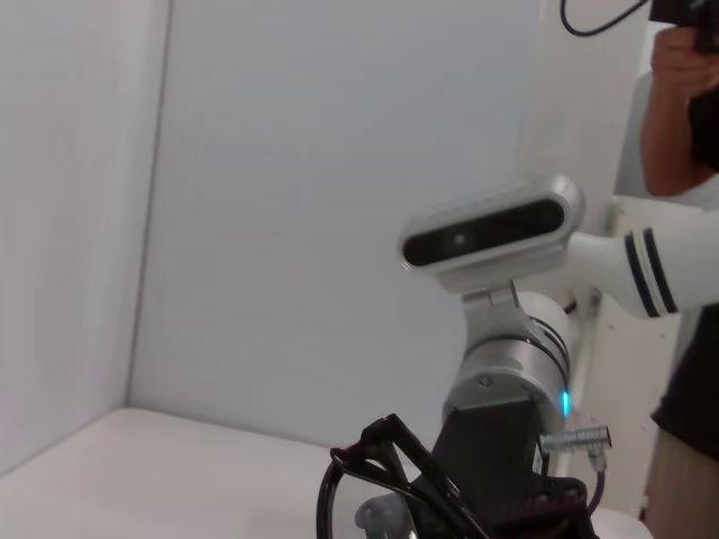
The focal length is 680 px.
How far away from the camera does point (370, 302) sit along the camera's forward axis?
74.4 cm

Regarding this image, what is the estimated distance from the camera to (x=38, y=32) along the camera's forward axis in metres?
0.545

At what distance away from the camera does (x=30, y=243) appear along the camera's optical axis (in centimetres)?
58.4

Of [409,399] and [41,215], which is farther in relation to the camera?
[409,399]

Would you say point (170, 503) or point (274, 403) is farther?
point (274, 403)

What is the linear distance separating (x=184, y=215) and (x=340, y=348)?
8.96 inches

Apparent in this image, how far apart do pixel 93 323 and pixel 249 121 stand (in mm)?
270

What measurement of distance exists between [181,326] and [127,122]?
22.8 cm

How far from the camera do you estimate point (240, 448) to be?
28.03 inches

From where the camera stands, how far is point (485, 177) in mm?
713

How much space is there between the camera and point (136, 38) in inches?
27.76

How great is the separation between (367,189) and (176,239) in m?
0.221

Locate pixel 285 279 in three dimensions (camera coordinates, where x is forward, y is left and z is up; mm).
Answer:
(754, 73, -7)

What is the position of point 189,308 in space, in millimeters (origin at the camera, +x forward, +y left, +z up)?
(772, 183, -40)

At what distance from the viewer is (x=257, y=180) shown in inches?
29.32

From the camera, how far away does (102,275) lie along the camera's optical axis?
28.28 inches
